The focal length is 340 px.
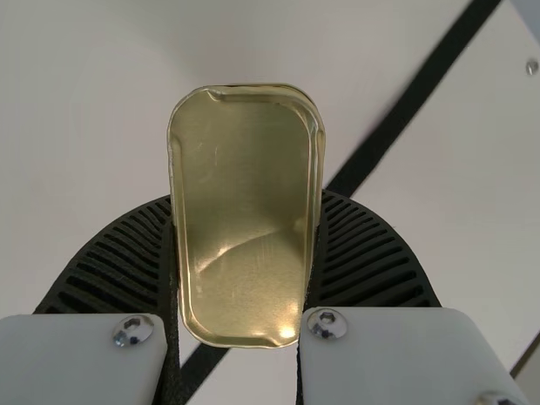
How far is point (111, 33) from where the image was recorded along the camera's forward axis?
0.23 meters

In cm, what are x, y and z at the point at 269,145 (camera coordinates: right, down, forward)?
(0.0, -1.6, 10.0)

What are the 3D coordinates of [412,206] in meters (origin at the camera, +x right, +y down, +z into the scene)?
(0.132, 0.004, 0.316)

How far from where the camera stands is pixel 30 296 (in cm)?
24.3

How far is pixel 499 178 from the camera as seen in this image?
339mm

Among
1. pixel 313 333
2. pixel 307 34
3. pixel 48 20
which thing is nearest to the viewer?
pixel 313 333

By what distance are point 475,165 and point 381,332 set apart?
1.075 feet

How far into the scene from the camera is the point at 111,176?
0.24m

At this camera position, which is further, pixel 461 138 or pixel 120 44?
pixel 461 138

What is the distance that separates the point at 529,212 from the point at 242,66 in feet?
1.10

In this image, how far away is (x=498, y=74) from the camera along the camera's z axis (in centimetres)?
32.0

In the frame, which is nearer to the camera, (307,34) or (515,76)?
(307,34)

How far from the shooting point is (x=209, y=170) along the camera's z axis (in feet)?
0.33

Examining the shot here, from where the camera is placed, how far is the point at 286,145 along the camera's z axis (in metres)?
0.10

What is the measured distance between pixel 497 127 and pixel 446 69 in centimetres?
8.3

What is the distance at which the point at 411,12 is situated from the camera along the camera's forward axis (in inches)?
11.29

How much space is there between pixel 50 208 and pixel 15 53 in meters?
0.10

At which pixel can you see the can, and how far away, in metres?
(246,148), 0.100 metres
